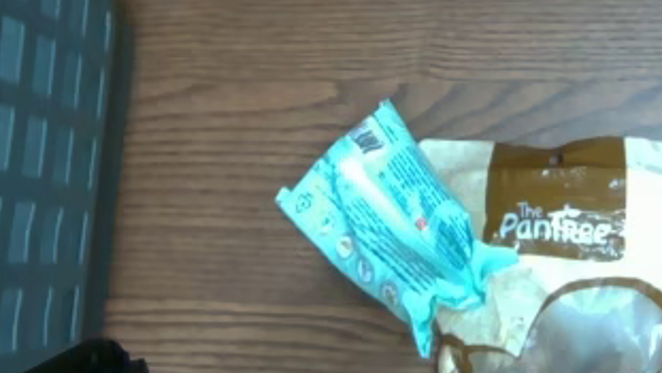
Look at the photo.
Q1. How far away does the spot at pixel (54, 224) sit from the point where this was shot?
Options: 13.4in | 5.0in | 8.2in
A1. 13.4in

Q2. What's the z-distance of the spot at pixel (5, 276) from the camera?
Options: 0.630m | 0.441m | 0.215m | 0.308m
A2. 0.308m

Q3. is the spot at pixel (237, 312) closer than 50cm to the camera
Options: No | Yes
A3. Yes

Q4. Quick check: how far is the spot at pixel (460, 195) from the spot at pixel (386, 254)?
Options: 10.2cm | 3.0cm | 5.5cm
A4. 5.5cm

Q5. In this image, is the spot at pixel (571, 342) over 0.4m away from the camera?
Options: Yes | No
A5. No

